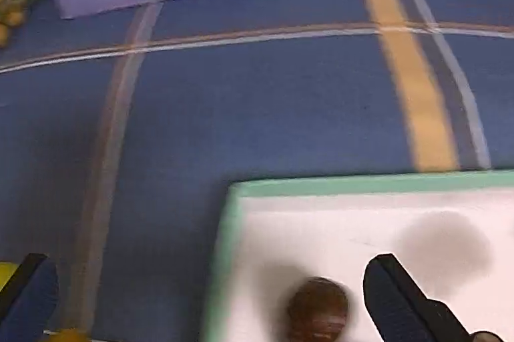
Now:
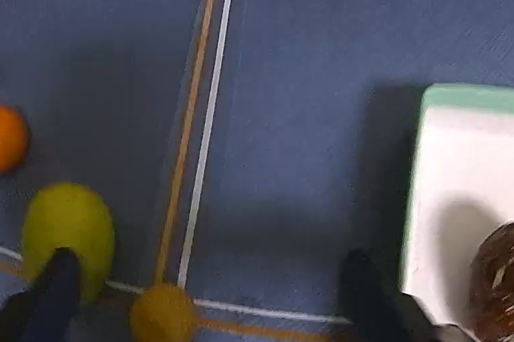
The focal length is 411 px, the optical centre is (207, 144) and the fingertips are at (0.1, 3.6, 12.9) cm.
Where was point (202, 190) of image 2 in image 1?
[103, 262]
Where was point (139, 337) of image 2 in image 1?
out of view
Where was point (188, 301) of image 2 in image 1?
[89, 341]
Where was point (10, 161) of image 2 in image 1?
out of view
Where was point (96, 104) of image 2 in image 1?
[30, 201]
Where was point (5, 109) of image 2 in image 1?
out of view
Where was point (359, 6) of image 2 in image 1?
[224, 108]
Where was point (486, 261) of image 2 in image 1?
[282, 310]
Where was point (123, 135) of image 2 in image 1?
[49, 224]
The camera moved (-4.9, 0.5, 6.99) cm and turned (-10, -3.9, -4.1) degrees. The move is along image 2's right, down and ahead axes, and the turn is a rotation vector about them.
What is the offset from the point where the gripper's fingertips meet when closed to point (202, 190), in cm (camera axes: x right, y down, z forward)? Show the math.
Match in image 1: (103, 262)
Lens distortion: too large to triangulate
Depth ≈ 17.0 cm
Right of the camera = (x − centre x) × depth / focal length = (202 − 207) × 17.0 / 411 = -0.2 cm
Down from the camera = (y − centre y) × depth / focal length = (190 − 144) × 17.0 / 411 = 1.9 cm
From the fingertips = (right, down, depth) − fingertips = (-0.2, 1.9, 17.0) − (0.1, 3.6, 12.9) = (-0.3, -1.7, 4.1) cm
Between the fingers? no
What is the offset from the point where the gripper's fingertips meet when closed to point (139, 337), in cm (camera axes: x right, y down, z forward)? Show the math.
Match in image 1: out of view, so can't triangulate
Depth ≈ 13.4 cm
Right of the camera ≈ -2.4 cm
Down from the camera ≈ 6.9 cm
From the fingertips = (right, down, depth) − fingertips = (-2.4, 6.9, 13.4) − (0.1, 3.6, 12.9) = (-2.5, 3.3, 0.5) cm
Between the fingers? no
